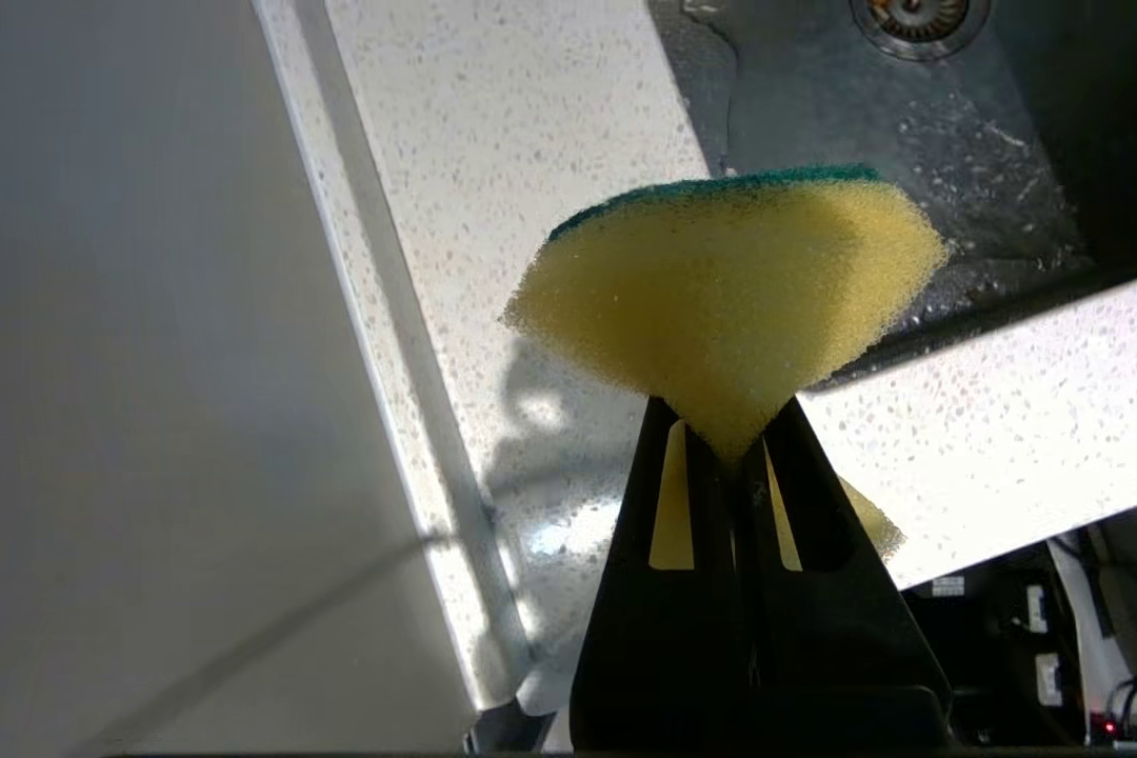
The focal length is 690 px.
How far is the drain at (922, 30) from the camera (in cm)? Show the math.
Actual size ≈ 9.4 cm
Opposite edges: (861, 30), (979, 30)
Size in pixels = 979 - 861 = 118 px
Distance from the camera = focal length × actual size / size in pixels = 690 × 9.4 / 118 = 55.0 cm
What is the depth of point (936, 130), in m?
0.54
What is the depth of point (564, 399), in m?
0.31
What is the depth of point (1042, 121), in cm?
53.6
